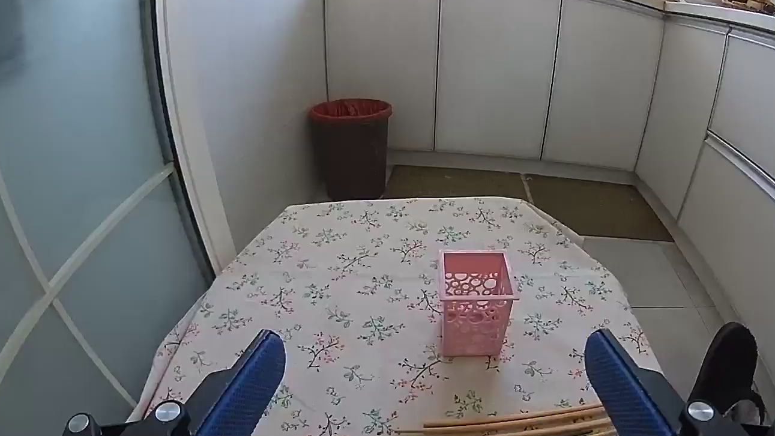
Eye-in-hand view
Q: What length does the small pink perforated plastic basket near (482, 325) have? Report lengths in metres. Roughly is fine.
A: 0.12
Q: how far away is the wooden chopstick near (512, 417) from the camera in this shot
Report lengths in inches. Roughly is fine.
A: 13
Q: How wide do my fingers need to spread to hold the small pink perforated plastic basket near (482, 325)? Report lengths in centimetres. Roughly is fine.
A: 7
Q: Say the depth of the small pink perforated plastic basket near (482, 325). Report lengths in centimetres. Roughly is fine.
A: 38
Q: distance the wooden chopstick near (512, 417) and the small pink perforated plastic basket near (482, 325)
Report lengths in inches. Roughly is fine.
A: 4
